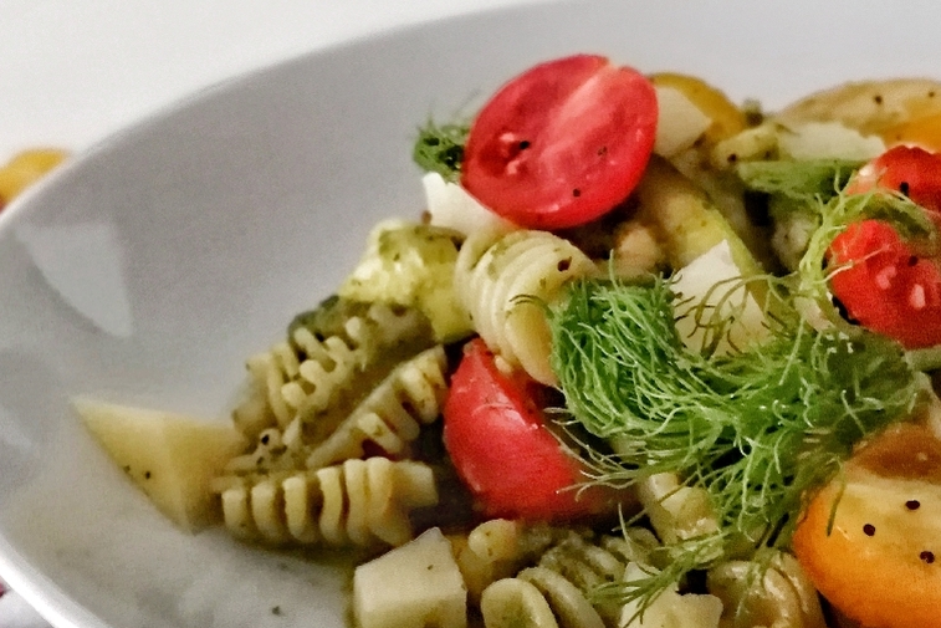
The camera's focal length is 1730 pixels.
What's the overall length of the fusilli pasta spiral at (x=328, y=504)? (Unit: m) About 0.029 meters.
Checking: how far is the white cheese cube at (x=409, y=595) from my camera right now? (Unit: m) About 0.217 meters.
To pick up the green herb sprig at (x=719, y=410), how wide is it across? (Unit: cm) About 4.3 centimeters.
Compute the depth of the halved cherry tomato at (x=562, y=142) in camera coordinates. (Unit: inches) About 9.6 inches.
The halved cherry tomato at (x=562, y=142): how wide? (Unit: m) About 0.029 meters.
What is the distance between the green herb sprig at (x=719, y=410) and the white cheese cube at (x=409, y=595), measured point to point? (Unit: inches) About 1.8 inches.
